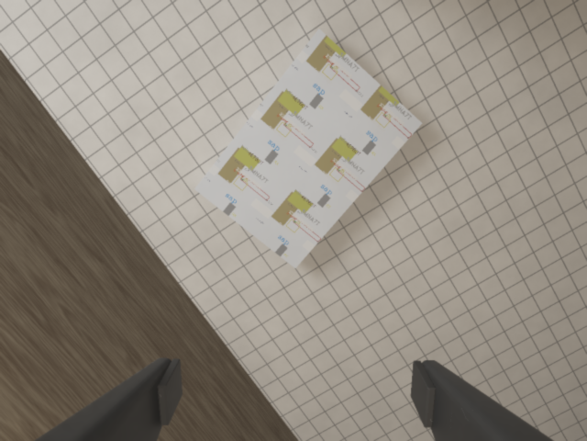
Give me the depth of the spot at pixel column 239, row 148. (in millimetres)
391 millimetres
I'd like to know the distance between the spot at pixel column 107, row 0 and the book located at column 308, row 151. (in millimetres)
251 millimetres
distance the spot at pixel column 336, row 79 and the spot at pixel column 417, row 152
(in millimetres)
120 millimetres
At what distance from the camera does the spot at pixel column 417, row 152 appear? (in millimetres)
414 millimetres
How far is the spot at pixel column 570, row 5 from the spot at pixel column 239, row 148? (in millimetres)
366 millimetres
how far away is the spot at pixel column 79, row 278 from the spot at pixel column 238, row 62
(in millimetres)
591 millimetres
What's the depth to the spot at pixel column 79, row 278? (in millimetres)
756 millimetres
